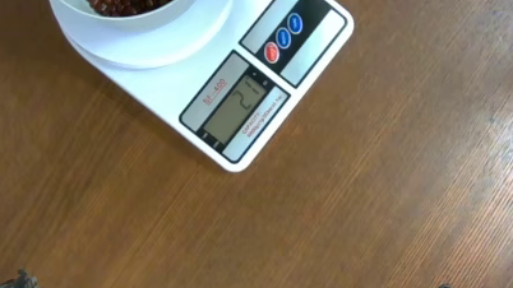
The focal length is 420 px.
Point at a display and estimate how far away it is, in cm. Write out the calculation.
Location: (239, 106)
Opposite edges: (214, 136), (256, 83)
Span in pixels = √((256 − 214)² + (136 − 83)²) = 68 px
Physical span ≈ 5.1 cm
Distance from the camera = focal length × physical span / span in pixels = 420 × 5.1 / 68 = 31.5 cm
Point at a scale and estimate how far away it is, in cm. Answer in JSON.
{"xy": [221, 69], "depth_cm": 31.1}
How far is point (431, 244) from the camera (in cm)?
31.2
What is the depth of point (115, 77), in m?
0.311
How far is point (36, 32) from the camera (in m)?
0.347
